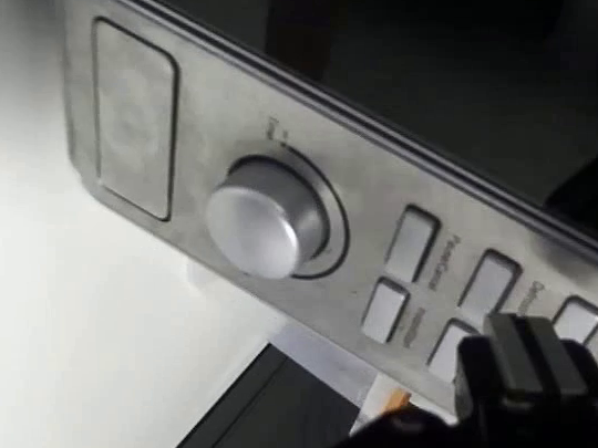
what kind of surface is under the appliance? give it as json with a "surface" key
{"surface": "a plain, smooth white surface"}
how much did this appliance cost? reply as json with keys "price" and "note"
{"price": null, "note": "can't tell the price from the photo"}
Before I do anything, I need to know how wide the round knob at <267, 219> is.
approx. 1.2 inches
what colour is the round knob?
silvery grey
